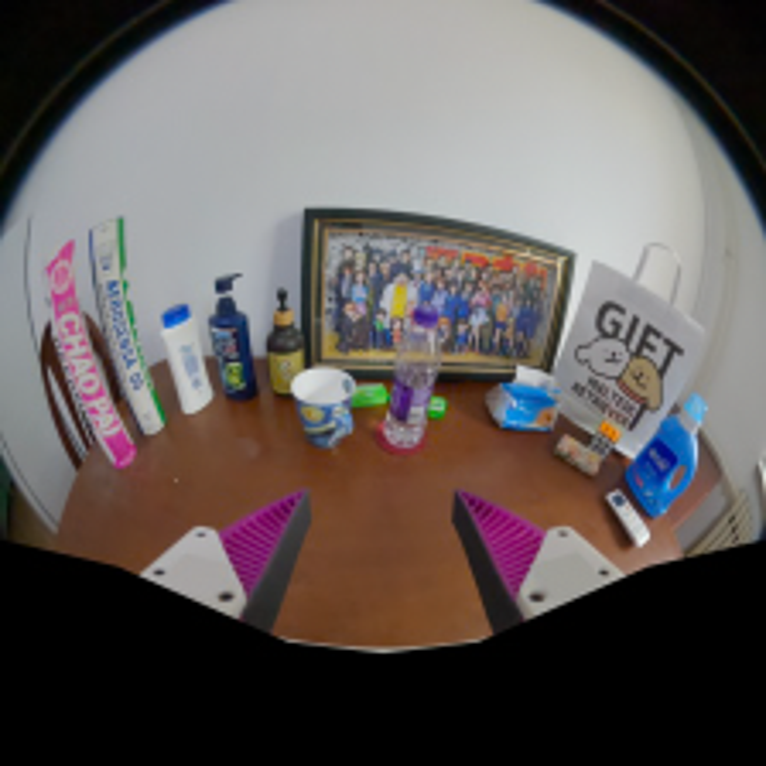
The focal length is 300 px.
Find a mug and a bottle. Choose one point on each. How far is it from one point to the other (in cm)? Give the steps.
Mug: at (326, 405), depth ≈ 39.4 cm
Bottle: at (412, 388), depth ≈ 40.7 cm
Difference in the image plane ≈ 11.7 cm
Depth difference = 40.7 - 39.4 = 1.3 cm
Total distance = √(difference in the image plane² + depth difference²) = √(11.7² + 1.3²) = 11.8 cm
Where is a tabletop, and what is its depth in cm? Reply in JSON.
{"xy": [377, 497], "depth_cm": 40.1}
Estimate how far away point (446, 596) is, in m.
0.282
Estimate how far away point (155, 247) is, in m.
0.475
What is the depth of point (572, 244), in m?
0.597
